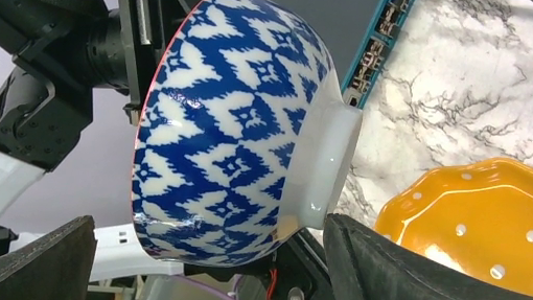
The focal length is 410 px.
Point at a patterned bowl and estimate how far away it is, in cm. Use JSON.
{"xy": [247, 136], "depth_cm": 12.1}
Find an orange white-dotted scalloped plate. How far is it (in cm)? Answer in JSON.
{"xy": [483, 220], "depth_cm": 29.3}
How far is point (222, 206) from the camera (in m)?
0.127
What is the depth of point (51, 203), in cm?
75.0
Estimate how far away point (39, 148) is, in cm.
32.3
